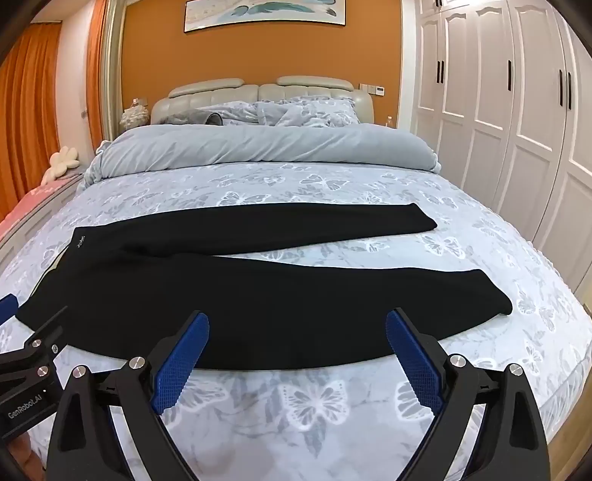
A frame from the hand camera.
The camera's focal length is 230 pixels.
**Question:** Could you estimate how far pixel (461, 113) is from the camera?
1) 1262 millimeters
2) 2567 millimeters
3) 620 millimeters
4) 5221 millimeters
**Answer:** 1

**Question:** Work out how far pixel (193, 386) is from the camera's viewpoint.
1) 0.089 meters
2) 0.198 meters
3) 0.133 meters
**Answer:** 2

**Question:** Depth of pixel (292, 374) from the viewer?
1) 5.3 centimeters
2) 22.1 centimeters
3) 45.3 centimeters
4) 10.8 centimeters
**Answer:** 2

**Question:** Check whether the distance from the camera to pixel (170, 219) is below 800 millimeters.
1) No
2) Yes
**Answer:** 2

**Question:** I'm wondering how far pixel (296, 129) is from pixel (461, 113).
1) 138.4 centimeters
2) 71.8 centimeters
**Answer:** 1

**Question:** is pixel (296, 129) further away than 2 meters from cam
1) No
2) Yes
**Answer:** 1

